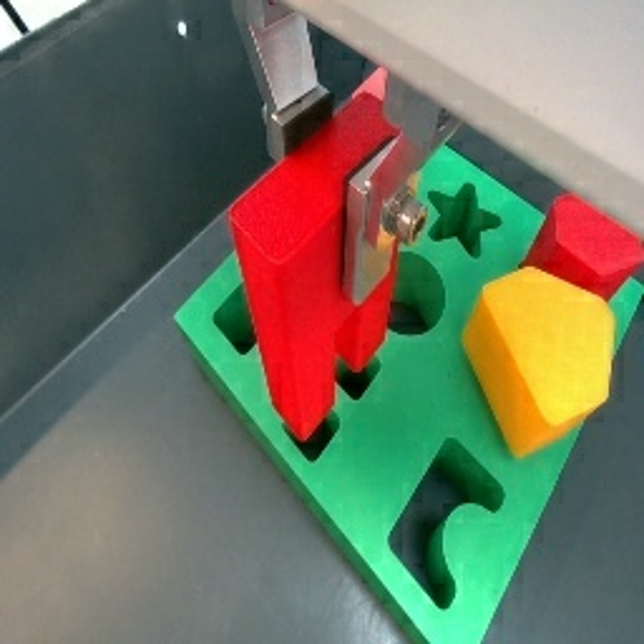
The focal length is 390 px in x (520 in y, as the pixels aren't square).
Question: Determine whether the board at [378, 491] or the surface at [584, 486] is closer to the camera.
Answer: The board at [378, 491]

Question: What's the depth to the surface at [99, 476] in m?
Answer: 0.274 metres

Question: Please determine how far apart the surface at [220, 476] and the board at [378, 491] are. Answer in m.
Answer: 0.115 metres

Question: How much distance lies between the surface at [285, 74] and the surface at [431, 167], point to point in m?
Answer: 0.215 metres

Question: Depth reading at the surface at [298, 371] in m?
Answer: 0.164 metres

